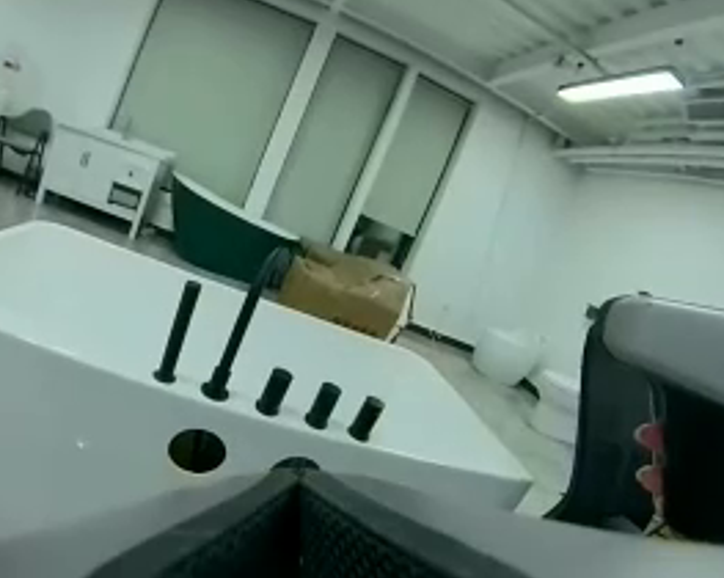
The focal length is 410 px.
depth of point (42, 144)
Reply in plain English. That's 3.02 m.
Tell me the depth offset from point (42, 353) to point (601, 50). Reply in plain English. I'd say 2.00 m.
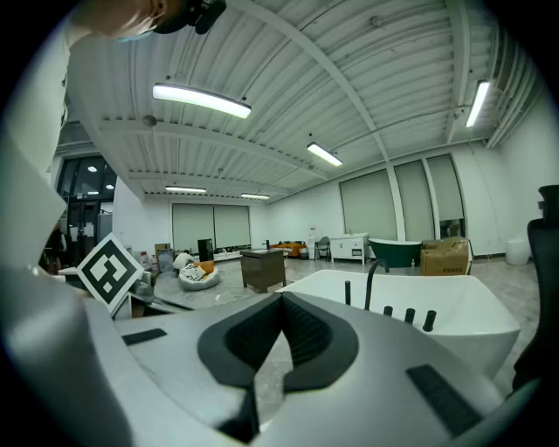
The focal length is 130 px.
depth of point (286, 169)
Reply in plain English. That's 3.78 m.
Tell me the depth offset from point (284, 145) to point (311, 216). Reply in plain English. I'd say 2.46 m.
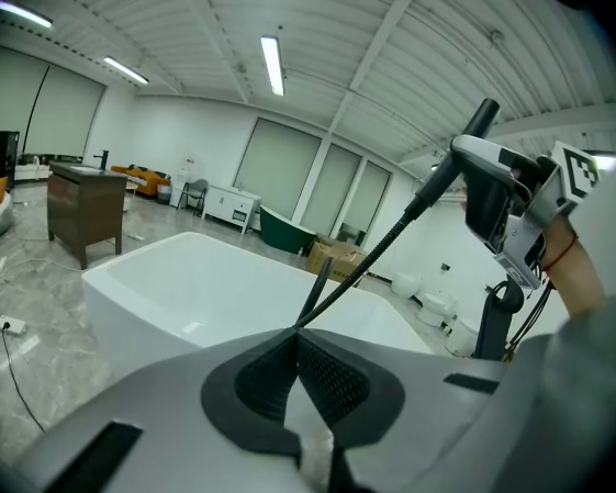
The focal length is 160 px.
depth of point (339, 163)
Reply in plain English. That's 3.57 m.
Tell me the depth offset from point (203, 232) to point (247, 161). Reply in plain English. I'd say 0.90 m.
